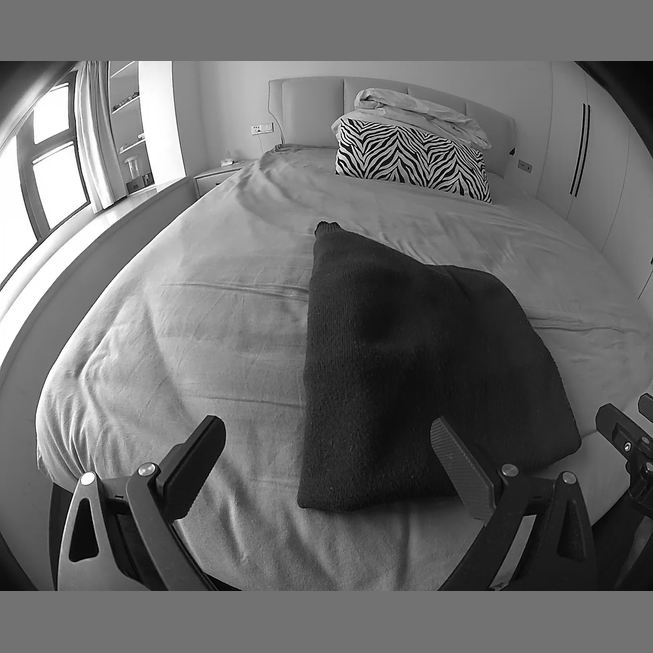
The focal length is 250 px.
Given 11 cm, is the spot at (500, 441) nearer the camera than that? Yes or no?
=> no
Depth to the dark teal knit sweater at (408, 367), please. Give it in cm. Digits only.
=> 19
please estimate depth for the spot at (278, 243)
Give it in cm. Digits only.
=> 35
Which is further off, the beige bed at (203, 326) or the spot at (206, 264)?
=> spot at (206, 264)
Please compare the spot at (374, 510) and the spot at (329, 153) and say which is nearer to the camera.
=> spot at (374, 510)
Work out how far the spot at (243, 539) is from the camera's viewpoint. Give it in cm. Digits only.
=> 12
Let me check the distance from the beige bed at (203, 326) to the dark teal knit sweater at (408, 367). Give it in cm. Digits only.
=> 20
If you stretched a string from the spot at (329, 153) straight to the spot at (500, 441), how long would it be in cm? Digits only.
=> 152
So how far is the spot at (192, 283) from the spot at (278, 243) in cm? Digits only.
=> 14
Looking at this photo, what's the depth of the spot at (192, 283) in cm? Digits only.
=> 29
